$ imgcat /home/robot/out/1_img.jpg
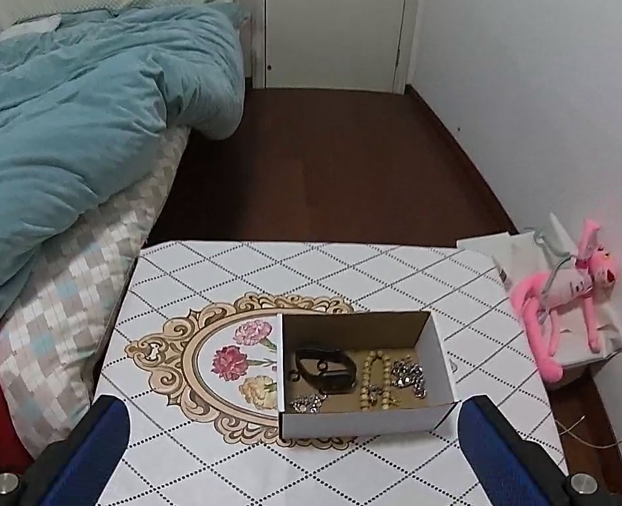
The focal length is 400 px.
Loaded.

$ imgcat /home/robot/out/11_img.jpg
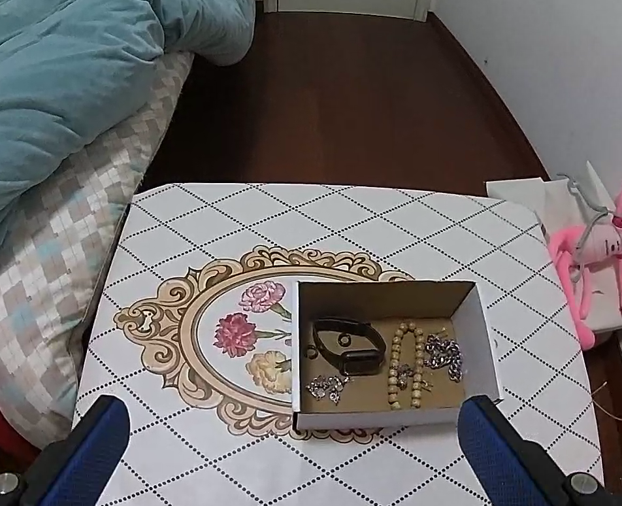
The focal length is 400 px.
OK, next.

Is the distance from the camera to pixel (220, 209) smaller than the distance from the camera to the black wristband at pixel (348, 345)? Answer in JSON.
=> {"value": false}
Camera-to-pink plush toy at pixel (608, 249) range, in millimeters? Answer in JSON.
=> {"value_mm": 731}
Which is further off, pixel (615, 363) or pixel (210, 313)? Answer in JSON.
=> {"value": "pixel (615, 363)"}
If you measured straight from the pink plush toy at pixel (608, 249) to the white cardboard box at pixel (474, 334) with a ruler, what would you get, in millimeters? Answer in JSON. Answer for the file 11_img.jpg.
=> {"value_mm": 649}
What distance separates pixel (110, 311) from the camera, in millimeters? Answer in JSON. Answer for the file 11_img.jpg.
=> {"value_mm": 399}
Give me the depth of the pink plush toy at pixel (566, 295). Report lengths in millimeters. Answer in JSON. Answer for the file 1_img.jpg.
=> {"value_mm": 840}
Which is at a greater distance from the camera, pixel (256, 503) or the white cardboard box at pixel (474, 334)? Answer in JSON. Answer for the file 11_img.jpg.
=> {"value": "white cardboard box at pixel (474, 334)"}
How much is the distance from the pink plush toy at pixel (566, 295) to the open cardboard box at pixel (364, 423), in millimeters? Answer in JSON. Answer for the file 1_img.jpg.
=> {"value_mm": 743}
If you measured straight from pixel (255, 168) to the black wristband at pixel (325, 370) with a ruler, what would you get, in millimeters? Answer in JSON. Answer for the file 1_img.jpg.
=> {"value_mm": 1246}
